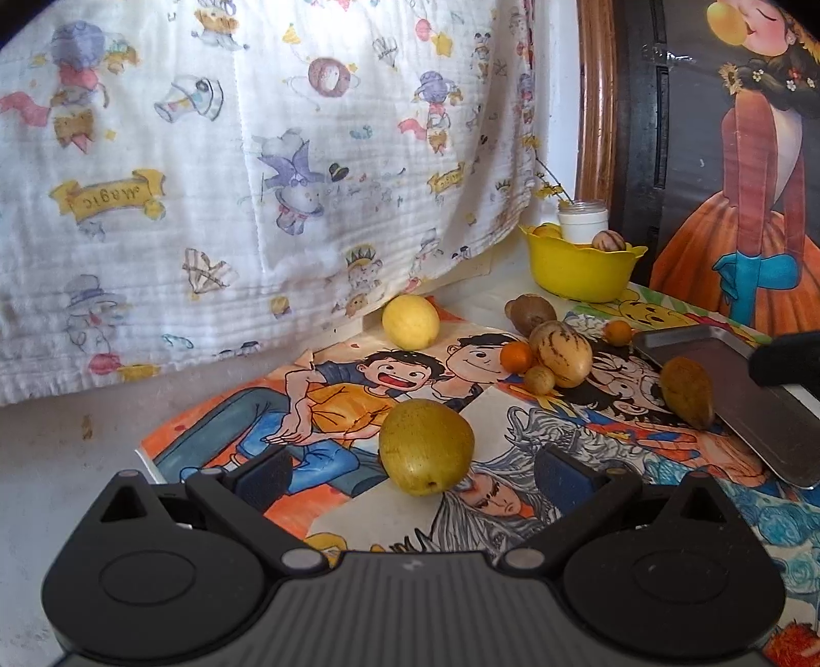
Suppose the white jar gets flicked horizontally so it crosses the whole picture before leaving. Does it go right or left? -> left
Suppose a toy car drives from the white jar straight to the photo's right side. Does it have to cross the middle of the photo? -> no
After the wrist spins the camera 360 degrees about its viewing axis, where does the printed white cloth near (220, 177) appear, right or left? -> left
